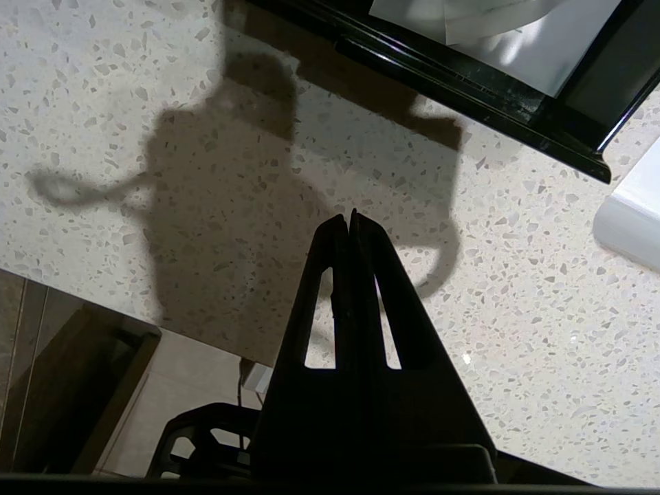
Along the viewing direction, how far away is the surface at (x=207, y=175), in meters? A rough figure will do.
0.18 m
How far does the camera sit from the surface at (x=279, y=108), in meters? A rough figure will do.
0.17 m
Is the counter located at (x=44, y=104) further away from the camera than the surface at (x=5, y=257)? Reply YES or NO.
NO
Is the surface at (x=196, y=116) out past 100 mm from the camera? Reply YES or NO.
YES
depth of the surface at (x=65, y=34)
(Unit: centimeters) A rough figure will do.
16 cm
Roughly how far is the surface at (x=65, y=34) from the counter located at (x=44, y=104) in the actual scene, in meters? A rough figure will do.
0.03 m
